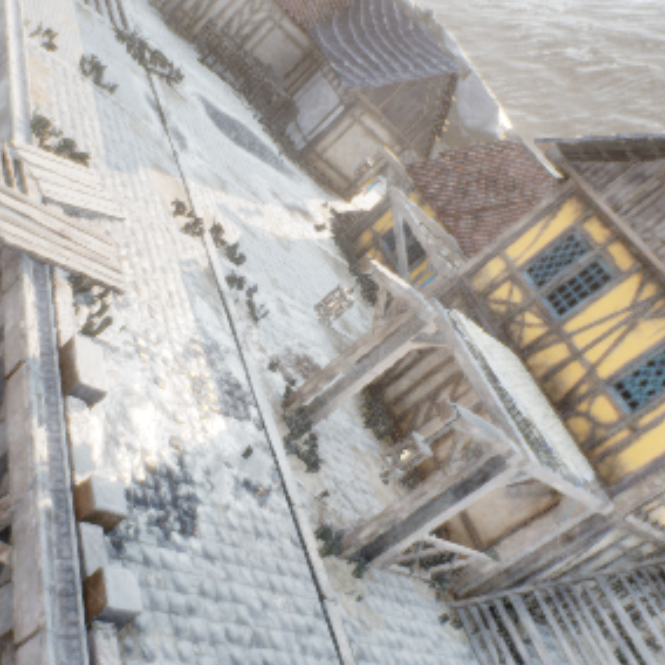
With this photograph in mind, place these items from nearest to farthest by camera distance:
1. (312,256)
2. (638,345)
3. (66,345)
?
(66,345) → (638,345) → (312,256)

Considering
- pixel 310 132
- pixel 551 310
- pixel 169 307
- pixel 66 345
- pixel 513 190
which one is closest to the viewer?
pixel 66 345

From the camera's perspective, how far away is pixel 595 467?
12892 mm

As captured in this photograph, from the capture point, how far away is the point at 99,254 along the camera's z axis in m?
10.6

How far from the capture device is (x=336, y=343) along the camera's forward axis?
16798 mm

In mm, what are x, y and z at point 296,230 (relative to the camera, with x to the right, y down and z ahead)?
(-1038, -2792, 20155)

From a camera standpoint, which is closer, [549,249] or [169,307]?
[169,307]

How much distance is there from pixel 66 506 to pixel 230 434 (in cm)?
365

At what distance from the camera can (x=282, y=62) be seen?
89.7ft

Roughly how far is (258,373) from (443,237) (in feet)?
27.6

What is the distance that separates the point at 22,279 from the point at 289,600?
521cm

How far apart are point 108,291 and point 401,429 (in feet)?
24.4

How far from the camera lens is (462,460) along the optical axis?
10223 mm

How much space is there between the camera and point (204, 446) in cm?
1009

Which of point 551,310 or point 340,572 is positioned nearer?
point 340,572

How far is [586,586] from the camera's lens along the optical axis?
1370cm

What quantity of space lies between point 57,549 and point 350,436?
7629 mm

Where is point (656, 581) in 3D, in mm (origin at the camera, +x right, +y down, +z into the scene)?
(5770, 4448, 14096)

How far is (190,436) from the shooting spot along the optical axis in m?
9.97

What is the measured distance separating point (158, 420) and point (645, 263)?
903cm

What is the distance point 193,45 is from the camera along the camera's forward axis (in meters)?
25.2

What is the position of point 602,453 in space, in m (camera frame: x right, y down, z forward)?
(4.44, 1.97, 12.88)

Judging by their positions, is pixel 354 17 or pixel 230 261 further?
pixel 354 17
